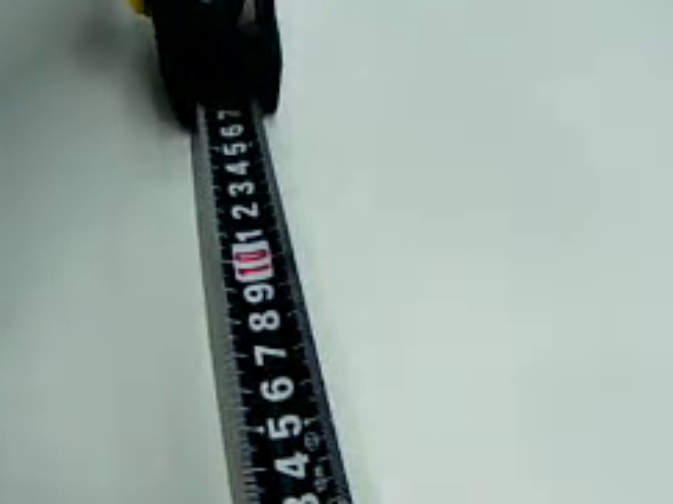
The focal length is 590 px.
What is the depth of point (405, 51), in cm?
23.9
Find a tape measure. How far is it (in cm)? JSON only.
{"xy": [283, 466], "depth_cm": 13.6}
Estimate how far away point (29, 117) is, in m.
0.228
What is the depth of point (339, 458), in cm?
13.7
